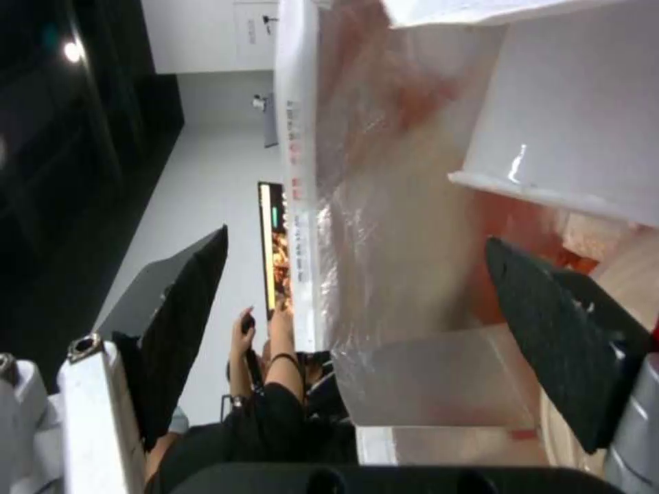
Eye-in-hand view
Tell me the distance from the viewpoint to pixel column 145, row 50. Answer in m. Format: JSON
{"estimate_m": 4.483}

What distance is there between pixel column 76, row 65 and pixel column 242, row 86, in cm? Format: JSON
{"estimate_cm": 195.3}

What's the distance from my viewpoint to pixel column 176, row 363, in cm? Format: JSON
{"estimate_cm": 9.5}

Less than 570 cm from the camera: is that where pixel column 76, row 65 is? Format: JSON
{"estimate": true}

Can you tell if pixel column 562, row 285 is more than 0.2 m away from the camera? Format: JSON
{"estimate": false}

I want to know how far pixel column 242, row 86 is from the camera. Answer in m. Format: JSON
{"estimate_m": 4.816}

